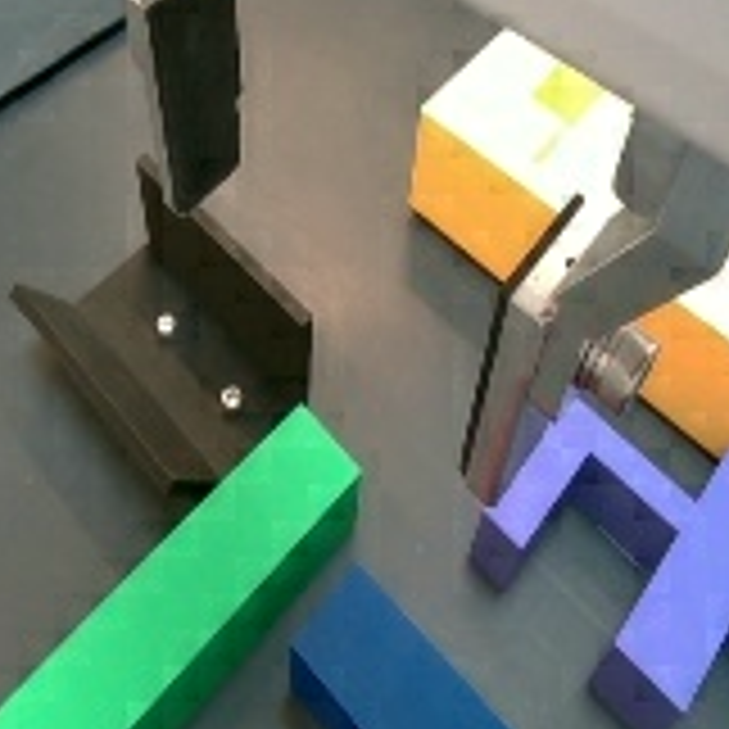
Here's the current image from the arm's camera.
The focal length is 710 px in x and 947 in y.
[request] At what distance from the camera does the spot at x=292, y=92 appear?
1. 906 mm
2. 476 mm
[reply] 2
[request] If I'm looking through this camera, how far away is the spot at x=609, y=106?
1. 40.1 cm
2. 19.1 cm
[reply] 1
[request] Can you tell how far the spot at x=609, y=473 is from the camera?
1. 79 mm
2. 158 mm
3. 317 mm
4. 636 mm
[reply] 3
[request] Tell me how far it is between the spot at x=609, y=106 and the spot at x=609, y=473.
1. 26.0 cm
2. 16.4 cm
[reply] 2
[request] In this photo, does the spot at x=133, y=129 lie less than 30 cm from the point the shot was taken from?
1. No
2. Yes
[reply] 1
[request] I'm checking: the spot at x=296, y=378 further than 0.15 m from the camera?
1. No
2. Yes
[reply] 2
